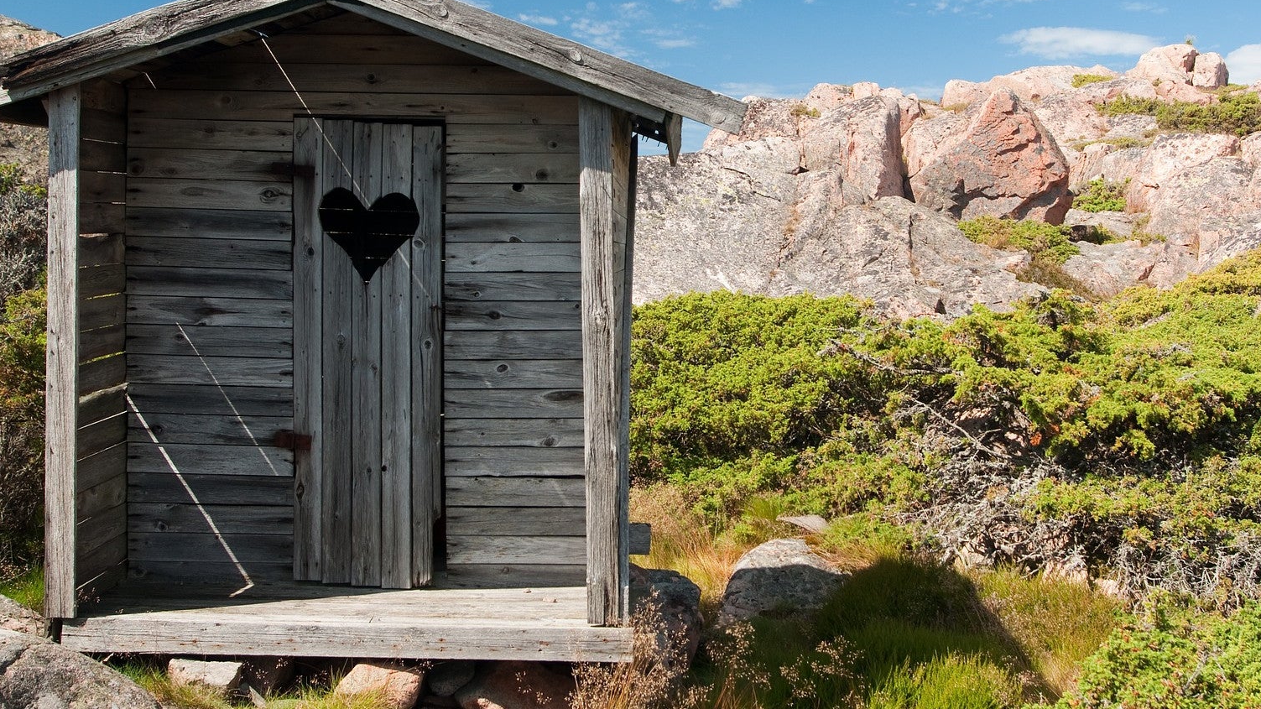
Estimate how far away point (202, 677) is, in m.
4.289
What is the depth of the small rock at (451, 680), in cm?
449.6
